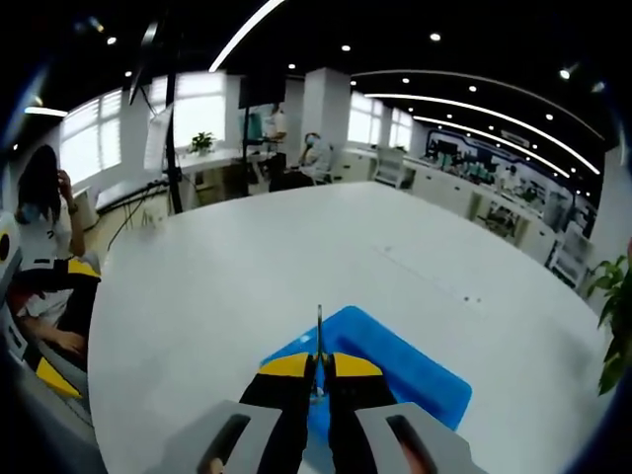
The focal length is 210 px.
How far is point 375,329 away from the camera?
0.20 metres

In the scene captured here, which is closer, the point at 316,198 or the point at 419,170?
the point at 316,198

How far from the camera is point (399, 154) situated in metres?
2.38

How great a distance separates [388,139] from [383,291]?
20.856ft

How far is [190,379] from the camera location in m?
0.17

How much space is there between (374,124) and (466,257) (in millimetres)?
5798

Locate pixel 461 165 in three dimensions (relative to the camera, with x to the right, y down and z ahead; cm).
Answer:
(363.2, -224.4, 403.7)

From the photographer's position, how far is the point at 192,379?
167mm

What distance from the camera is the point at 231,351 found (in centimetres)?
21.1

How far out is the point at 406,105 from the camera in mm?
4528

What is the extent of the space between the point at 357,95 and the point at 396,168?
11.035 ft

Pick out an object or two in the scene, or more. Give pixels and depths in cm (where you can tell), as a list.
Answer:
- container (404, 377): 18.4 cm
- tweezers (320, 342)

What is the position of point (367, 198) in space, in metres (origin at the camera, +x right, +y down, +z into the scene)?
(0.185, -0.205, 0.748)

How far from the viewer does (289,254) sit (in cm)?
39.3

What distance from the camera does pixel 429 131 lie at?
185.73 inches

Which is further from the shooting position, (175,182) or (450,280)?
(175,182)

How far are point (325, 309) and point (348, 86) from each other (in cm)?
454.3

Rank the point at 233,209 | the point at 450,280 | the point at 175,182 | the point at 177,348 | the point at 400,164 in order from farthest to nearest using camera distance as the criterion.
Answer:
the point at 400,164
the point at 175,182
the point at 233,209
the point at 450,280
the point at 177,348
